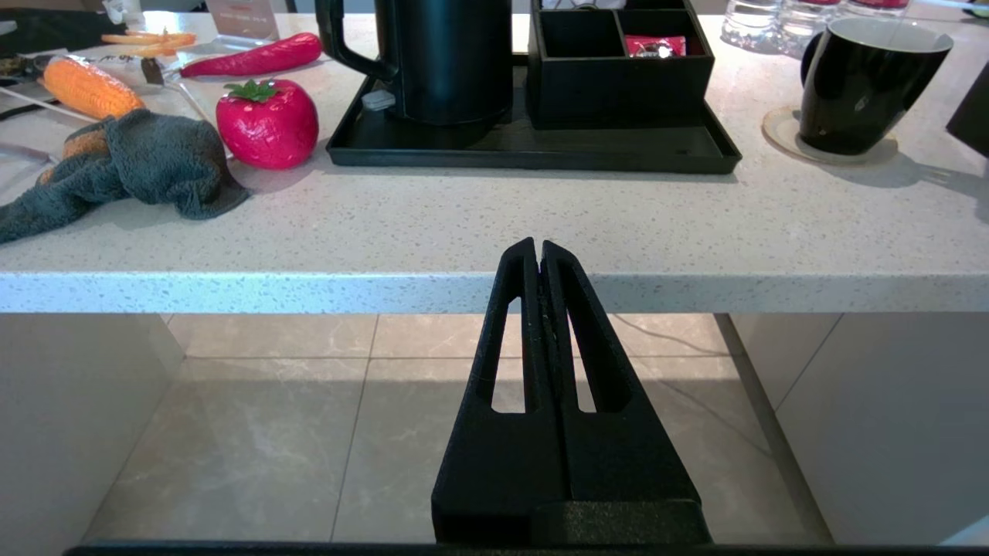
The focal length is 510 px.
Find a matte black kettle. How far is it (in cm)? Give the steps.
Position in the image: (444, 37)
Opposite edges: (341, 62), (511, 62)
Size in pixels = 511 - 341 = 170 px
Actual size ≈ 16.4 cm
Depth = focal length · actual size / size in pixels = 510 · 16.4 / 170 = 49.2 cm
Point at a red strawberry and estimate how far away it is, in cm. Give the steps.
Position in the image: (266, 113)
Opposite edges: (267, 80), (267, 168)
Size in pixels = 168 - 80 = 88 px
Actual size ≈ 7.1 cm
Depth = focal length · actual size / size in pixels = 510 · 7.1 / 88 = 41.1 cm
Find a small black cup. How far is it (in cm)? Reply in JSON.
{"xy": [874, 59], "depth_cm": 40.1}
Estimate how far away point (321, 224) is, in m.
0.384
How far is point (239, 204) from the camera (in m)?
0.400
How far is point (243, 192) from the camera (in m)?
0.404
